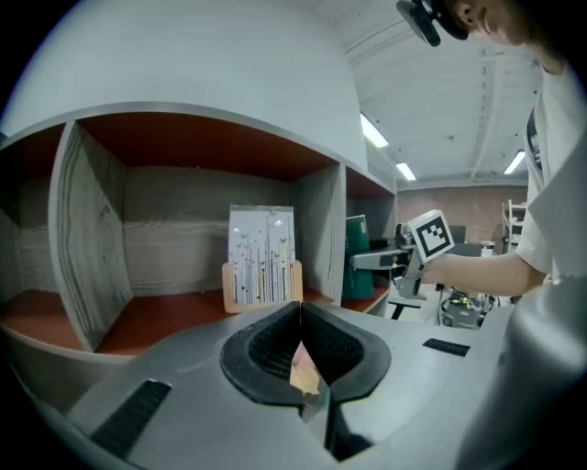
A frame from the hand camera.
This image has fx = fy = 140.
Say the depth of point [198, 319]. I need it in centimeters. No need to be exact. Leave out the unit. 13
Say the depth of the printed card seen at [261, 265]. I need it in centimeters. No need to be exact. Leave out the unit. 18
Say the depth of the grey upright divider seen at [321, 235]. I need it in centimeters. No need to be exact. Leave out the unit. 22
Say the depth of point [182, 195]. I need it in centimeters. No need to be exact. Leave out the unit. 18
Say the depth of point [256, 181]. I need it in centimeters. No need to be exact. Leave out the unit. 25
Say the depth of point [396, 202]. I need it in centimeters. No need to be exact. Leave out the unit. 33
